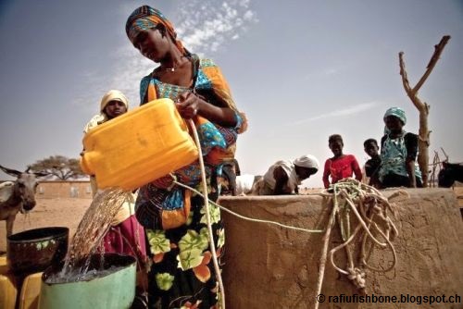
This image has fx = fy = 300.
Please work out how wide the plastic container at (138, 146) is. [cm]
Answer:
24.5 cm.
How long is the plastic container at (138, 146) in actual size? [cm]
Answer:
38.4 cm.
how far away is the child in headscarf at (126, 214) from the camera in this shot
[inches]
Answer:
87.1 in.
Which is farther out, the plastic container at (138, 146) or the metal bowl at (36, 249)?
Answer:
The metal bowl.
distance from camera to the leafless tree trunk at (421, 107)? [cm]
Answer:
343.4 cm.
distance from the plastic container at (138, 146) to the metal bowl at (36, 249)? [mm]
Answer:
1236 mm.
